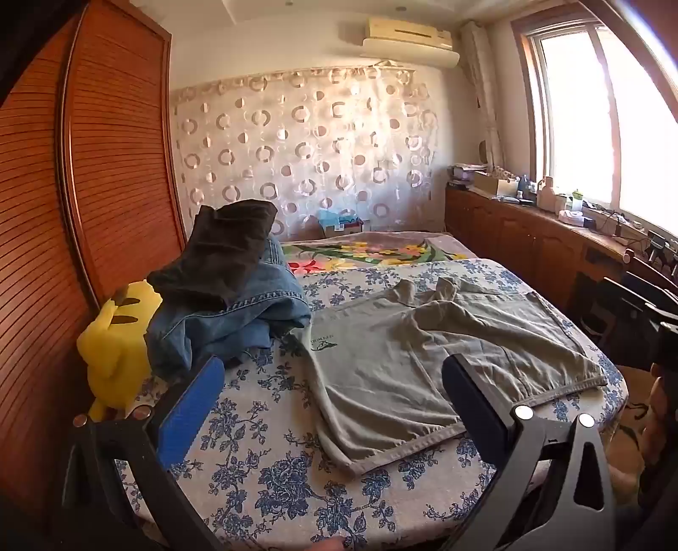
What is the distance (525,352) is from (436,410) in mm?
166

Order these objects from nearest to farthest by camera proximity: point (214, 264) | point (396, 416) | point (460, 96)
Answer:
point (396, 416)
point (214, 264)
point (460, 96)

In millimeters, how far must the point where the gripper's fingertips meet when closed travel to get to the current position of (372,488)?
146

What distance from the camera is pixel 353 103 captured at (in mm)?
1776

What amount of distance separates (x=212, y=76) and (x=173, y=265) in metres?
2.25

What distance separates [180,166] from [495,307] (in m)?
2.39

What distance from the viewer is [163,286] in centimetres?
28.5

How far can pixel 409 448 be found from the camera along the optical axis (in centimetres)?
19.8

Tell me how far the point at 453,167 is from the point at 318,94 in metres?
1.33

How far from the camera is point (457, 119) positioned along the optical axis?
6.181 feet

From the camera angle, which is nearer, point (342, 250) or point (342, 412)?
point (342, 412)

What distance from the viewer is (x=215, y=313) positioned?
0.28 metres

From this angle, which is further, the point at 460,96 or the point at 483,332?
the point at 460,96

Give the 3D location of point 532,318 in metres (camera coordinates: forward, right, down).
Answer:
(0.349, 0.340, 0.056)

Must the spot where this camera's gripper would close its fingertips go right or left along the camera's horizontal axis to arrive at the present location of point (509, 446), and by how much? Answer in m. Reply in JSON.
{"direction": "right", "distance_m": 0.049}

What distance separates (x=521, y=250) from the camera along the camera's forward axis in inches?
53.86

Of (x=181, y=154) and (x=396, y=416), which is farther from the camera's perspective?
(x=181, y=154)

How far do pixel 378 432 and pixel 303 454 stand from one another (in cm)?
7.5

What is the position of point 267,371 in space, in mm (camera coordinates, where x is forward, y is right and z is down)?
(307, -81, 106)

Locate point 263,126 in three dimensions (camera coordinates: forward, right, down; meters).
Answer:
(1.784, -0.554, -1.287)

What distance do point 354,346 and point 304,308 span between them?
0.275 feet

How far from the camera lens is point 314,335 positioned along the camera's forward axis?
36.7 cm

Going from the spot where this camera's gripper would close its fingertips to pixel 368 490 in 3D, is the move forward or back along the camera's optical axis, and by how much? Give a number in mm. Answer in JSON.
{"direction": "forward", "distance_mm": 39}

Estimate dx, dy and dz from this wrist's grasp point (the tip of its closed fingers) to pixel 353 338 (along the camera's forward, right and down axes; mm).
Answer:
(222, 29, 38)

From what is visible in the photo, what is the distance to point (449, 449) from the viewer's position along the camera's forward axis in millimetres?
195

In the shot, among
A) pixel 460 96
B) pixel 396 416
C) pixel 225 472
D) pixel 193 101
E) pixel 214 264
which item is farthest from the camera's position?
pixel 460 96

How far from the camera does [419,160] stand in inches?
79.47
